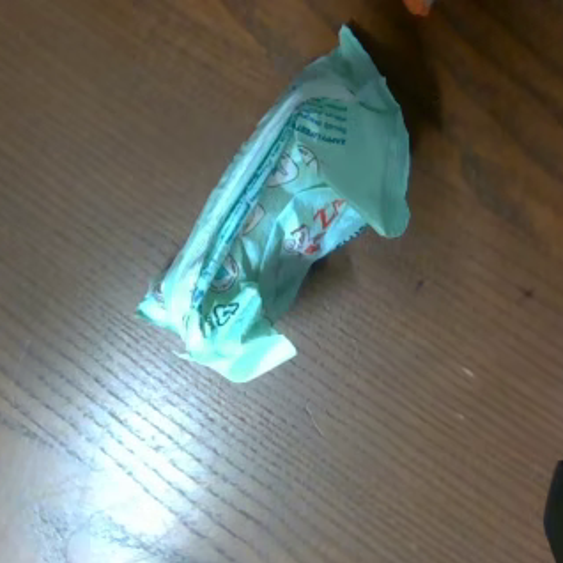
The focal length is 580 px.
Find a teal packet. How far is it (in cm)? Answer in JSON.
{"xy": [335, 170], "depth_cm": 16.0}
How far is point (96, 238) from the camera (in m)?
0.229
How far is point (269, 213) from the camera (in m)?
0.179
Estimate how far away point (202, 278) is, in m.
0.170
